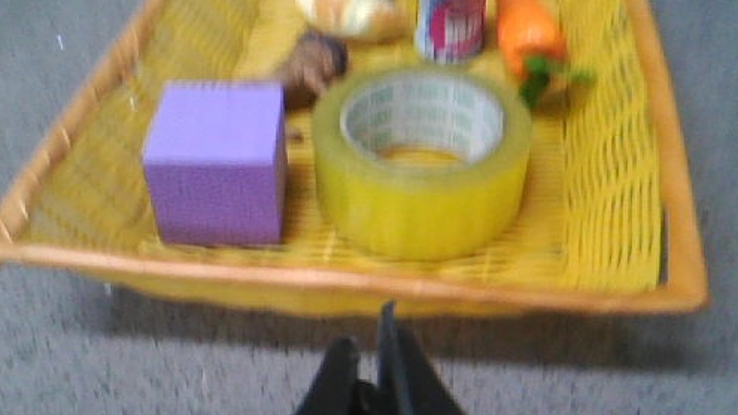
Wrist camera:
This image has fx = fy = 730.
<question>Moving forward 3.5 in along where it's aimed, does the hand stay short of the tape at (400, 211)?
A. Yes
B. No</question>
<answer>A</answer>
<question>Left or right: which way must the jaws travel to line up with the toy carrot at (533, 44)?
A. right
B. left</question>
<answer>A</answer>
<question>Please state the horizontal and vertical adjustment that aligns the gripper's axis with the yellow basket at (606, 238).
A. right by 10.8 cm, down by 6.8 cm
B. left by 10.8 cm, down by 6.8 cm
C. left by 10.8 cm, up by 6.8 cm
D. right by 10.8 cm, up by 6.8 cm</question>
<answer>A</answer>
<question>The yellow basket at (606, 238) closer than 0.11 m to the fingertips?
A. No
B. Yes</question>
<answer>A</answer>
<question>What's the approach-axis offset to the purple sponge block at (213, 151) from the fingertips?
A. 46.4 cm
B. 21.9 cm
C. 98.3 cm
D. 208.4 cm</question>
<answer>B</answer>
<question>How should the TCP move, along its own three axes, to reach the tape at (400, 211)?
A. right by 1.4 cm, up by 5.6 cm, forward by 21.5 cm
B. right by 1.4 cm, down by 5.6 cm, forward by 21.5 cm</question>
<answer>B</answer>
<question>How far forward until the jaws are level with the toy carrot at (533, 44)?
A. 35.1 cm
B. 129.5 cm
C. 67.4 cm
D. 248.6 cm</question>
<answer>A</answer>
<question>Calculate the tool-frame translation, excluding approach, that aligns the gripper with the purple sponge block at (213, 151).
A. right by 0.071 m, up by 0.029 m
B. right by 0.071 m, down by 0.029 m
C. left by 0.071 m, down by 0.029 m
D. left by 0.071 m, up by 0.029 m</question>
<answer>C</answer>
